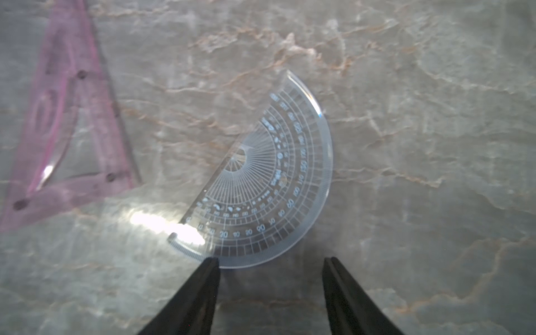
If this photo were flipped top-to-bottom, would the bluish protractor appear to the right or left of the pink triangle?
right

An arrow in the image starts at the pink triangle and ends at the bluish protractor. Ignoring vertical movement, which way does it point, left or right?
right

